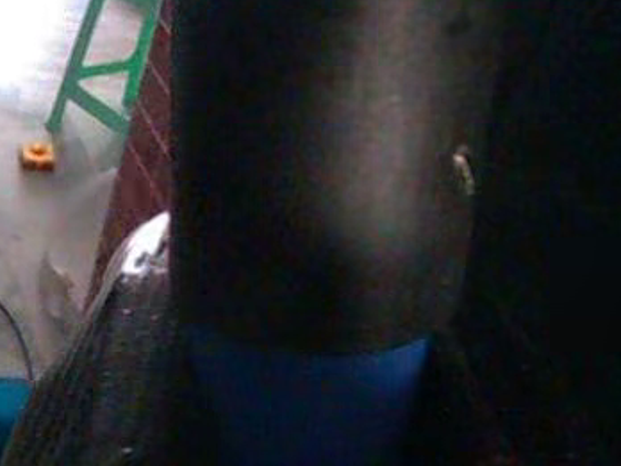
> From where this photo was taken, how far away is pixel (127,447)? No need to be exact. Tell me briefly.
About 2 inches.
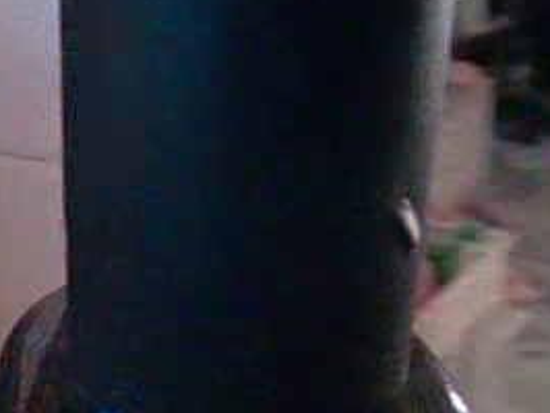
> From where this photo was taken, how far away is pixel (13,54)? No need to be exact. Tell me briefly.
About 25 inches.
